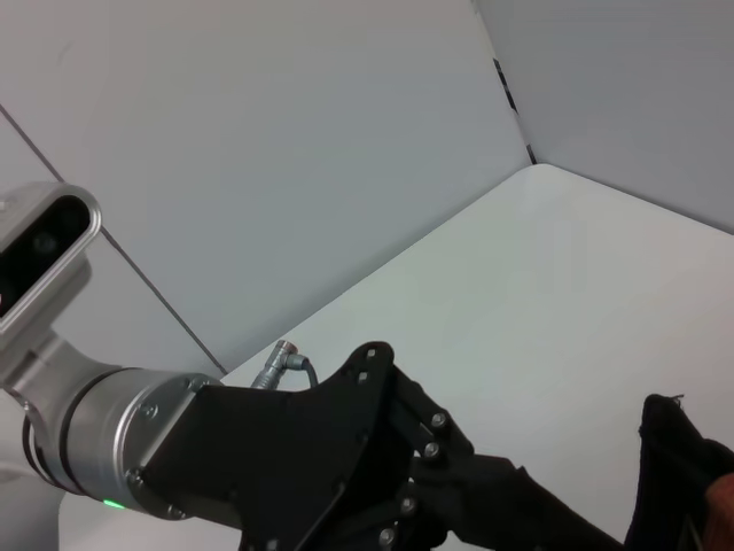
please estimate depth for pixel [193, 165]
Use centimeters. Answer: 64
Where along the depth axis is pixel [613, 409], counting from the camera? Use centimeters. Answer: 46
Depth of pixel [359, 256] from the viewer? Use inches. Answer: 29
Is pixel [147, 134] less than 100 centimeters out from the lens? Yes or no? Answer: Yes
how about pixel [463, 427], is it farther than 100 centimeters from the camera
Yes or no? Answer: No
